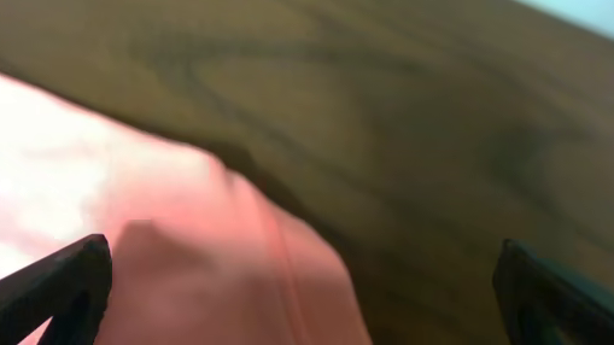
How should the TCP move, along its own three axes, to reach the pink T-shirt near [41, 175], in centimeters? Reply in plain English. 8.0cm to the left, 0.8cm up and 2.9cm forward to reach the pink T-shirt near [41, 175].
